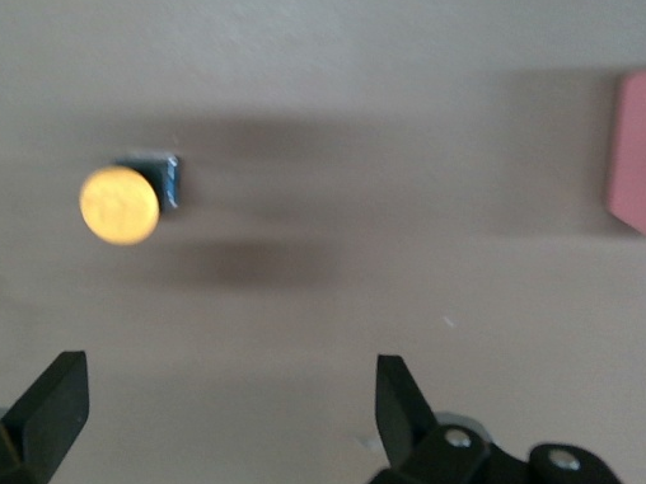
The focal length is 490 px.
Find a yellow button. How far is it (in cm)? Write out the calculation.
Location: (117, 198)
Endpoints: (80, 205), (158, 205)
Size in pixels = 158 − 80 = 78 px
Actual size ≈ 3.9 cm
Distance = focal length × actual size ÷ size in pixels = 490 × 3.9 ÷ 78 = 24.5 cm
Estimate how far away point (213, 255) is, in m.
0.334
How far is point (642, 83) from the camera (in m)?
0.294
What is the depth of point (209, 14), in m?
0.301
